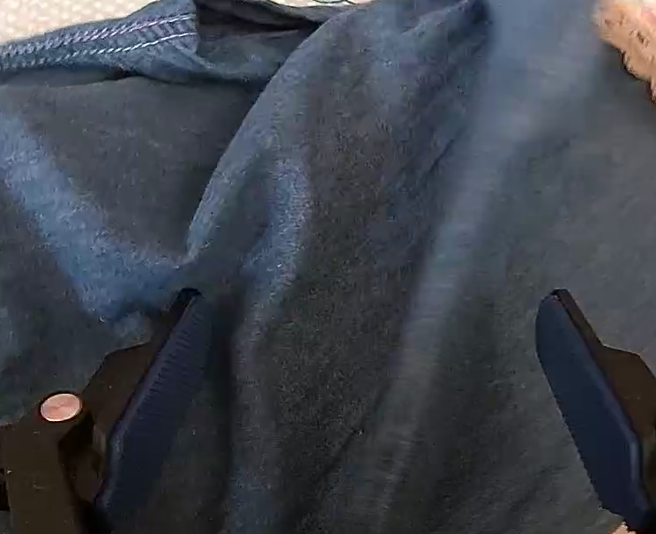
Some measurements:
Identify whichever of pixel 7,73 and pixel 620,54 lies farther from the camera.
pixel 620,54
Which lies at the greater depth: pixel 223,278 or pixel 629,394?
pixel 223,278
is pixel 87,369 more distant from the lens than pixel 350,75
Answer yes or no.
no
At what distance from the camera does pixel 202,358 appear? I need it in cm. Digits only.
10.9
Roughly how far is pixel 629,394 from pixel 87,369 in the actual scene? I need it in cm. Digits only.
10.3
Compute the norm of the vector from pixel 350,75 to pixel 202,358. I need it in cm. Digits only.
9.0
